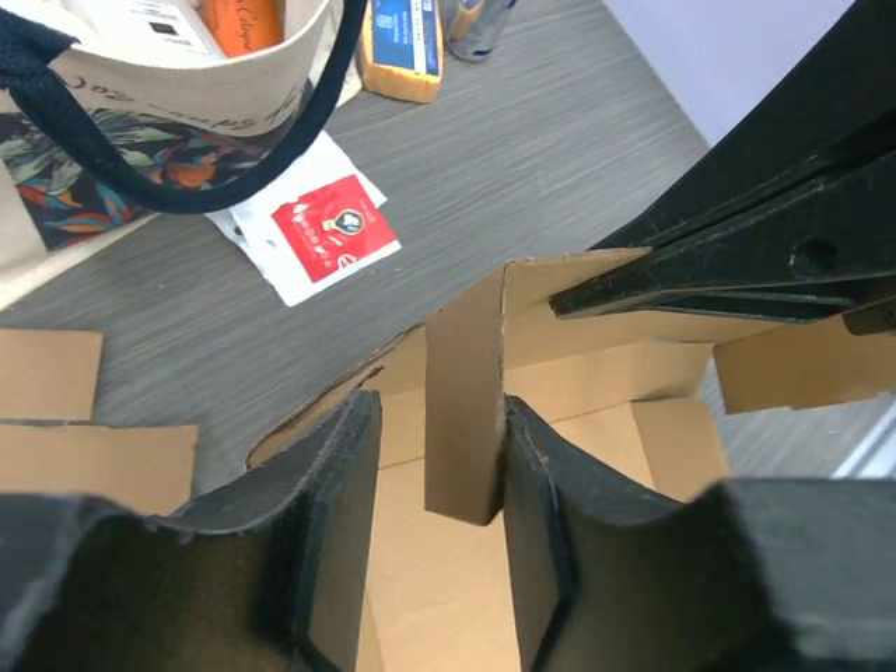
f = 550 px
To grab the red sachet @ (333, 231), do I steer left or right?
Left
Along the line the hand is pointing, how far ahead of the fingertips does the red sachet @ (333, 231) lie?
26.1 centimetres
